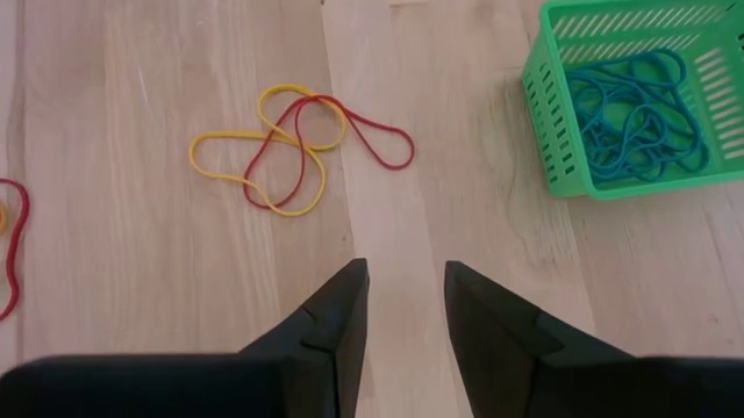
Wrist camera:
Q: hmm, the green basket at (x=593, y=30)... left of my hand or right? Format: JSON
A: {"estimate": "right"}
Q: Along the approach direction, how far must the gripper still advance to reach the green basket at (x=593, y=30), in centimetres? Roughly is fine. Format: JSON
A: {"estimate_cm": 15}
